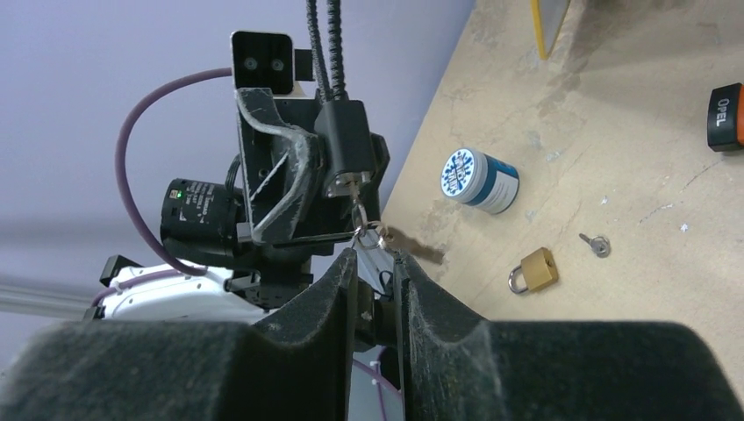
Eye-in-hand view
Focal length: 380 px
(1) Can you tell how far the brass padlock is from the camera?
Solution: Relative to the camera, the brass padlock sits at a depth of 38.3 cm.
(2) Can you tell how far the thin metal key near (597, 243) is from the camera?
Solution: Relative to the camera, the thin metal key near (597, 243) sits at a depth of 34.6 cm.
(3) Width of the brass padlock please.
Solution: In reality, the brass padlock is 3.7 cm wide.
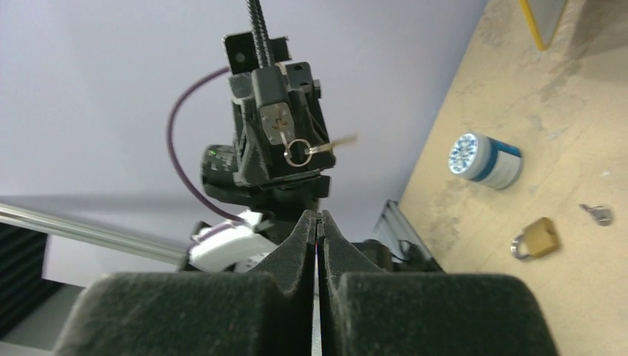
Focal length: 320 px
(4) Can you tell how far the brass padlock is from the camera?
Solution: Relative to the camera, the brass padlock sits at a depth of 35.3 cm.
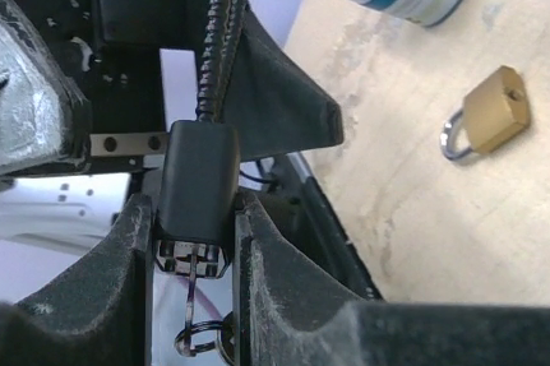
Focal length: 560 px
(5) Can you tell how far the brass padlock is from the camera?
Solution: Relative to the camera, the brass padlock sits at a depth of 28.0 cm.
